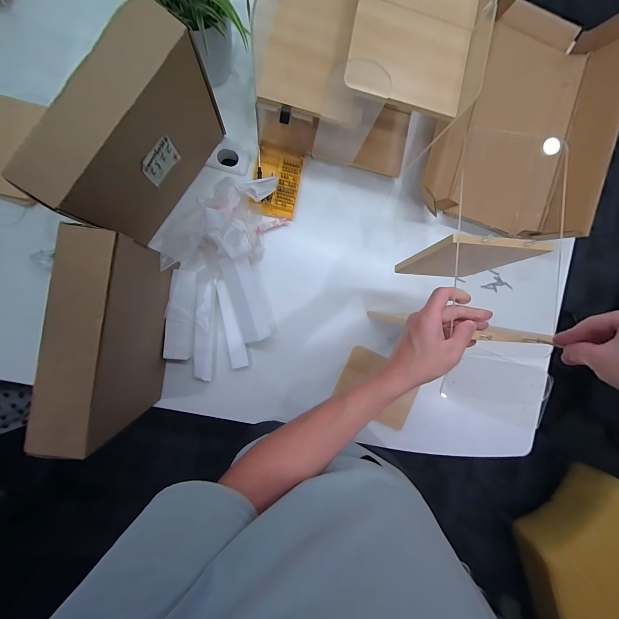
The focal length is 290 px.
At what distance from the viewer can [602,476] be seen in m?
1.255

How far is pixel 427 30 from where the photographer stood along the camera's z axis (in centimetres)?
47.1

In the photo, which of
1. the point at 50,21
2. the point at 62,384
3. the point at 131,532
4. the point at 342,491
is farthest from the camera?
the point at 50,21

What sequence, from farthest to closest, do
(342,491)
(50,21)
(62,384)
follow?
(50,21)
(62,384)
(342,491)

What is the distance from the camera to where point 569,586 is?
4.107 ft

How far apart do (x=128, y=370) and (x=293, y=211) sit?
482mm

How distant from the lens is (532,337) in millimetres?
384

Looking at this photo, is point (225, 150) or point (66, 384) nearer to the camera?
point (66, 384)

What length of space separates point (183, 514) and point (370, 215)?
26.78 inches

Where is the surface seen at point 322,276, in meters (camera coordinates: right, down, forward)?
(0.033, -0.083, 0.718)

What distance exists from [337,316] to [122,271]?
0.475 metres

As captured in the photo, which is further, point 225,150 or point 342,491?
point 225,150

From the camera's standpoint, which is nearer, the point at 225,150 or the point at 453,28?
the point at 453,28

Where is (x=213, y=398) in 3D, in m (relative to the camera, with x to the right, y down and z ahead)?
(-0.228, 0.209, 0.671)

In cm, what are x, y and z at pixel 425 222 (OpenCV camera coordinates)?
(29.7, -22.4, 73.8)

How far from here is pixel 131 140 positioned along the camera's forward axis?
43.5cm

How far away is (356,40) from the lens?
0.452m

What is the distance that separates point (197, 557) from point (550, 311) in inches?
37.04

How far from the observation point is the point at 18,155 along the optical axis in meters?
0.363

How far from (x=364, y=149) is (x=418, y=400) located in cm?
65.5

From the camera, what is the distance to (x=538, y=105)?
2.593 ft

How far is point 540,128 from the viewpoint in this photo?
786 millimetres

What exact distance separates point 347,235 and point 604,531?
168.9 cm
